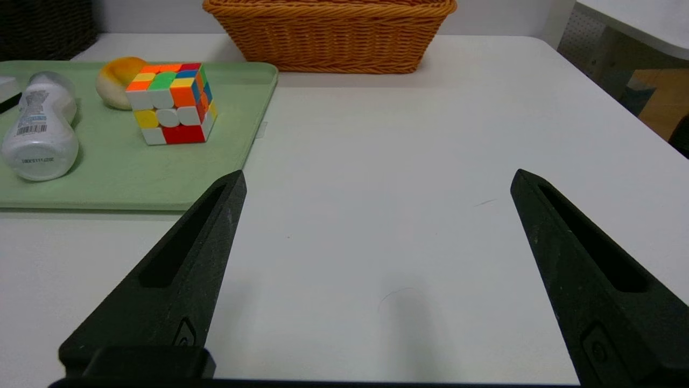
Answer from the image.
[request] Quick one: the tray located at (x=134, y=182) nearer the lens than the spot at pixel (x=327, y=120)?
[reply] Yes
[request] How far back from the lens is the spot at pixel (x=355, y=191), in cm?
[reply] 28.5
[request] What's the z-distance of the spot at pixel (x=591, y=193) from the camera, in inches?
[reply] 11.1
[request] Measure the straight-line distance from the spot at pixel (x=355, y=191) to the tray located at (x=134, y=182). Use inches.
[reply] 7.2
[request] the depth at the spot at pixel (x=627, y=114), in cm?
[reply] 38.0
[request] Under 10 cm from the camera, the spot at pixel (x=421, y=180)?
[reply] No
